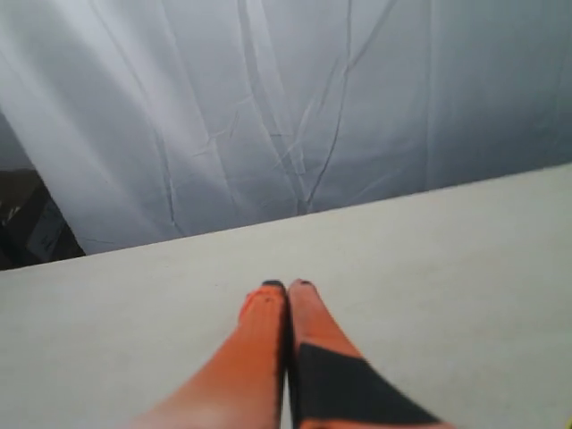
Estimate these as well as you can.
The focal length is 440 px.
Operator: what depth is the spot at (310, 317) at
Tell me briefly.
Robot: It's about 9.3 cm away.
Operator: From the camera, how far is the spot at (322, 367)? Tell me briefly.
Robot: Roughly 7.6 cm from the viewpoint.
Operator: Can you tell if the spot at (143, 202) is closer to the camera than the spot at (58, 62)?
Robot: no
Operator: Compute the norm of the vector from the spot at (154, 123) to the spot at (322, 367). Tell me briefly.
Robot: About 74.7 cm.
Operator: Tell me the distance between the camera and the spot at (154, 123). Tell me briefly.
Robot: 76.9 cm or so.
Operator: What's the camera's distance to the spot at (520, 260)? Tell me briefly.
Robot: I'd estimate 61.8 cm.
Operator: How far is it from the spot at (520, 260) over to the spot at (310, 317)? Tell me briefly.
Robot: 62.0 cm or so.
